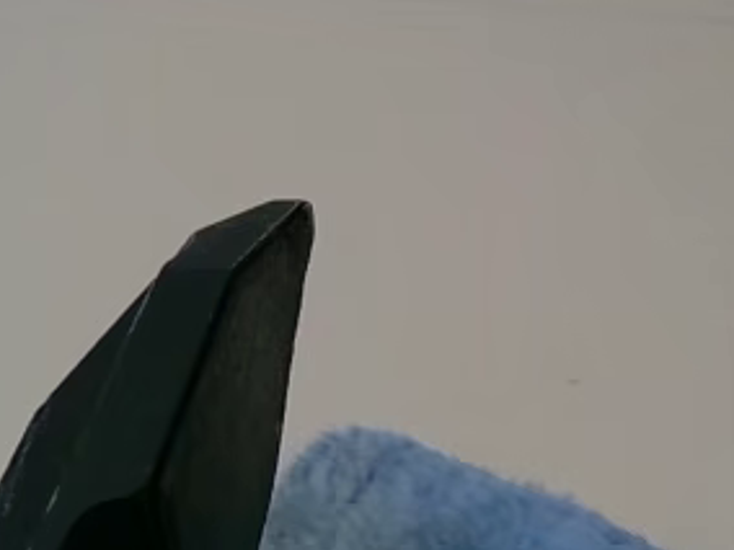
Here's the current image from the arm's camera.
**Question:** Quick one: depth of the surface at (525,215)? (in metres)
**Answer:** The surface at (525,215) sits about 0.289 m away.

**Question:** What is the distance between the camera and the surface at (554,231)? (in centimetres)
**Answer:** Estimated at 28.4 cm.

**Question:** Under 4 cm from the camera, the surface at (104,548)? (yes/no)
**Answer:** No

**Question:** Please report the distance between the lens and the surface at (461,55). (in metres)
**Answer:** Around 0.351 m.

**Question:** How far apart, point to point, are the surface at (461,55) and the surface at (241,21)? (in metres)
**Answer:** roughly 0.082 m

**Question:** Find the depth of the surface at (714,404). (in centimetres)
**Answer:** Its depth is about 23.6 cm.

